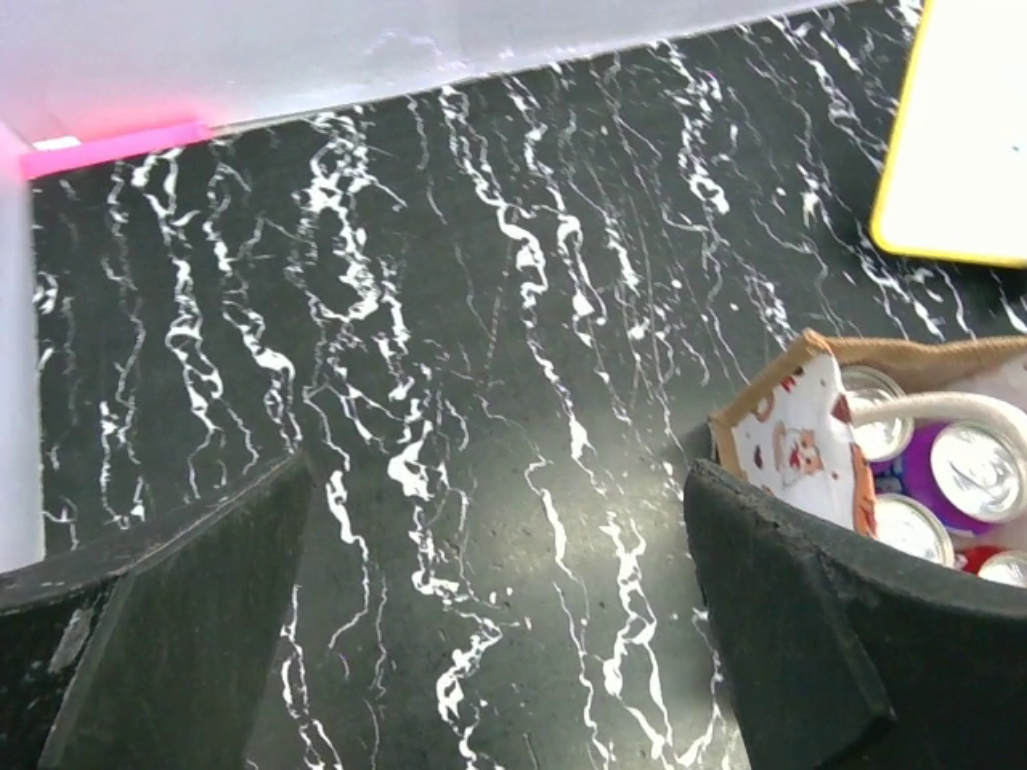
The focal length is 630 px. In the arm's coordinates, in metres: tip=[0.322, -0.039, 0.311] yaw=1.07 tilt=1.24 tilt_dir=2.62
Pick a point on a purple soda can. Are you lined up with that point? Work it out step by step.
Purple soda can: pixel (957, 469)
Where the gripper would land if lowered vertically: (486, 577)
Offset right in the picture ≈ 0.253 m
Offset up in the picture ≈ 0.046 m
Picture right, in the arm's axes = (cos(yaw), sin(yaw)) = (cos(1.07), sin(1.07)) = (0.480, 0.877)
Picture up, in the arm's axes = (-sin(yaw), cos(yaw)) = (-0.877, 0.480)
Move = offset right × picture right + offset up × picture up = 0.253 × (0.480, 0.877) + 0.046 × (-0.877, 0.480) = (0.081, 0.244) m
Goal = tip + move = (0.322, -0.039) + (0.081, 0.244) = (0.403, 0.205) m
Length of the move = √(0.081² + 0.244²) = 0.257 m
Lined up (within 0.02 m)? 0.257 ≥ 0.02, so no
